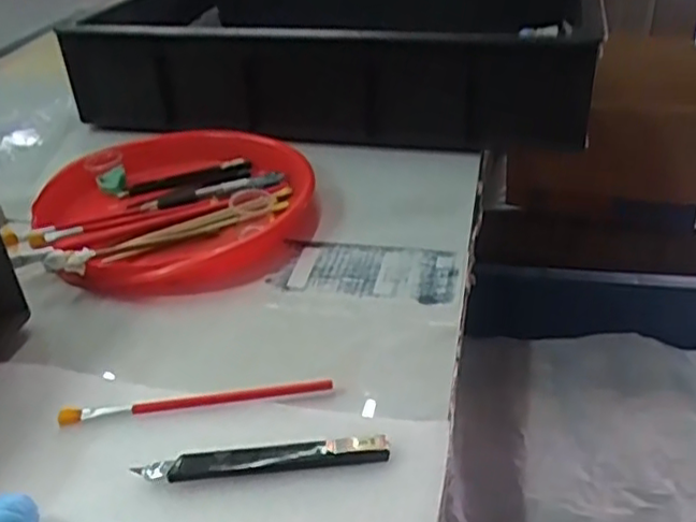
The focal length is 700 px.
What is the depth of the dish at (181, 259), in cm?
64.2
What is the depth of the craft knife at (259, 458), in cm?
39.3
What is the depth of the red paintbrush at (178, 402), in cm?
43.8
